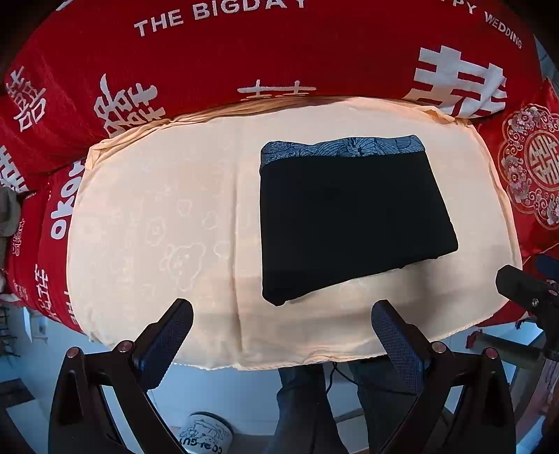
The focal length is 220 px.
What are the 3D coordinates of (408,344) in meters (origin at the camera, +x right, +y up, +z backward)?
(0.052, -0.047, -0.067)

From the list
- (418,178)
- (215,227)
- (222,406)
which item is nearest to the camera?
(418,178)

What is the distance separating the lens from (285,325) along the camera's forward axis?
303 mm

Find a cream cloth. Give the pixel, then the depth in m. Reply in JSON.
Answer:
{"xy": [157, 217], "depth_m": 0.356}

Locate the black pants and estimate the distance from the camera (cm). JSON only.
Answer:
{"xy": [353, 217], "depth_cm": 25.1}

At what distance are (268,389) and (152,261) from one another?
2.341 ft

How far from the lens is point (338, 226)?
9.86 inches

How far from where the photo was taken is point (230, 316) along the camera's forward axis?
314 millimetres

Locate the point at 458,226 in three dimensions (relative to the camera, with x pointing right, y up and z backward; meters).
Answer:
(0.340, 0.006, -0.305)

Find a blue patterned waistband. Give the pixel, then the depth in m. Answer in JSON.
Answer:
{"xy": [342, 148], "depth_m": 0.281}

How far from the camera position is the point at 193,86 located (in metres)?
0.32

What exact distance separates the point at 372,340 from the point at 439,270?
0.17 meters

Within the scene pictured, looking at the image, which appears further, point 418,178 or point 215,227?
point 215,227

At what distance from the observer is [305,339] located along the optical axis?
298 mm

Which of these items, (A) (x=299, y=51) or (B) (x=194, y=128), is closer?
(A) (x=299, y=51)

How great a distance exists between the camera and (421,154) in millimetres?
258

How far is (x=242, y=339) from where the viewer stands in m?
0.31

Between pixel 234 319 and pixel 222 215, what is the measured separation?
0.17m

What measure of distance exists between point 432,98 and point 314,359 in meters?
0.59

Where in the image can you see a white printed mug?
(204,433)

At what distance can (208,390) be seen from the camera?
693mm
